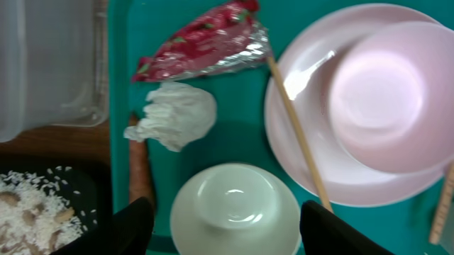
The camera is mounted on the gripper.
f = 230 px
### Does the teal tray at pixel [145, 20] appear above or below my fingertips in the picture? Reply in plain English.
In the picture, the teal tray at pixel [145, 20] is above the fingertips.

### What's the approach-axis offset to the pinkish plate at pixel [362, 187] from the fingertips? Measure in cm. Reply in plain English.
Depth-wise, along the approach, the pinkish plate at pixel [362, 187] lies in front of the fingers by 11.2cm.

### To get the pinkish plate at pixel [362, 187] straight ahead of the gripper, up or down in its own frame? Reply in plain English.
In gripper coordinates, the vertical direction toward the pinkish plate at pixel [362, 187] is down.

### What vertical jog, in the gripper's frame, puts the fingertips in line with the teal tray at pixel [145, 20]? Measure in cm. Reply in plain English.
In the end effector's frame, the vertical correction needed to align with the teal tray at pixel [145, 20] is 6.8cm up.

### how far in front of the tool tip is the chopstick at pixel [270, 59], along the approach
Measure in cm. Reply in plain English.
Along the gripper's pointing direction, the chopstick at pixel [270, 59] lies ahead of the fingertips by 14.0cm.

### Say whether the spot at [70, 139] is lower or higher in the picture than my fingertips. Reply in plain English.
The spot at [70, 139] is higher in the picture.

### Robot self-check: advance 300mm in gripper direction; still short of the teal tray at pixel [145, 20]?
no

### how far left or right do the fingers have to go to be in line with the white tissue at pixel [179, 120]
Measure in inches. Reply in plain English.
With respect to the gripper tips, the lateral displacement of the white tissue at pixel [179, 120] is 1.7in left.

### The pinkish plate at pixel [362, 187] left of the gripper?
no

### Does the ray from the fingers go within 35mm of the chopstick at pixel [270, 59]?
no

